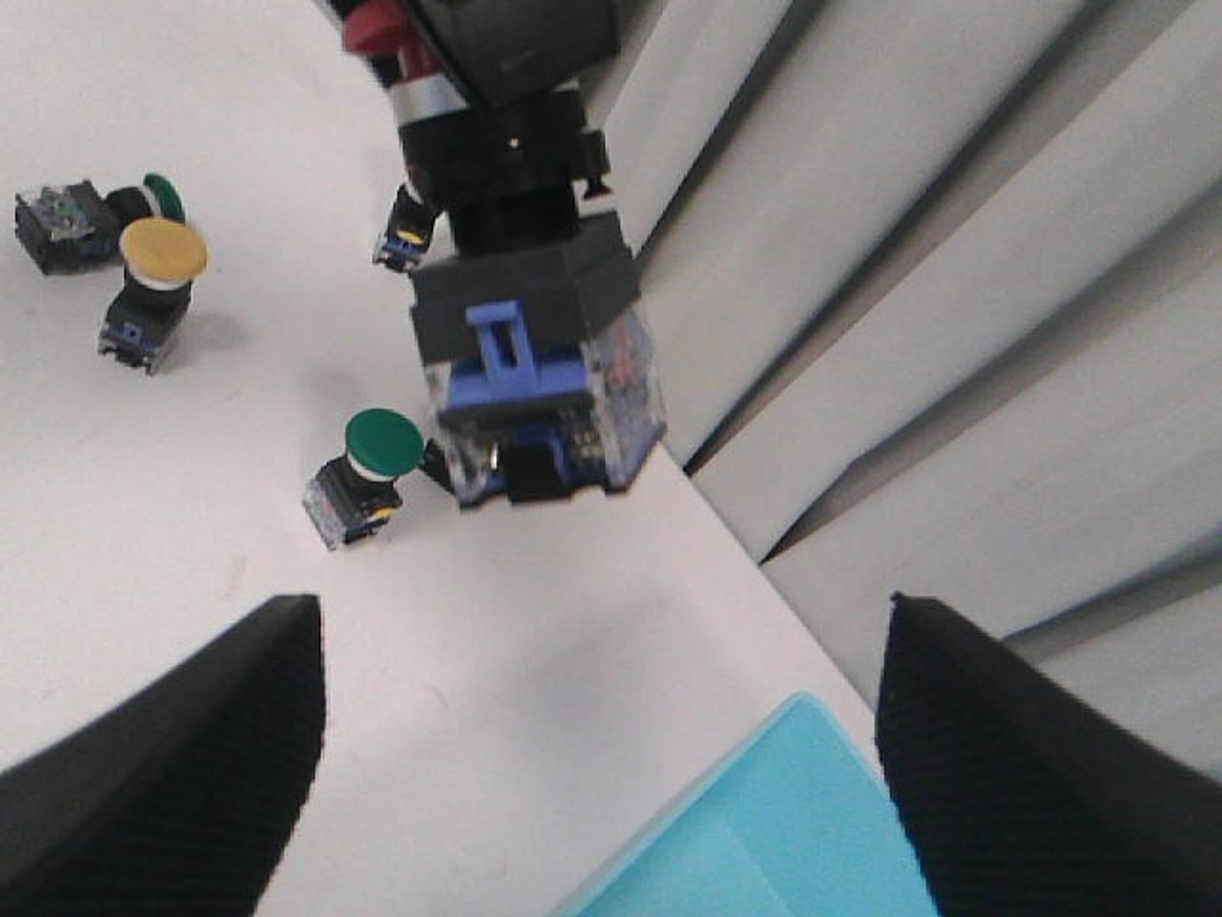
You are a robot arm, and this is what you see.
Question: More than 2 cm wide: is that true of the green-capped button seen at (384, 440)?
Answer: yes

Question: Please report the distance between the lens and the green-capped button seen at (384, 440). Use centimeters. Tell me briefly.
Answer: The distance between the lens and the green-capped button seen at (384, 440) is 45.6 cm.

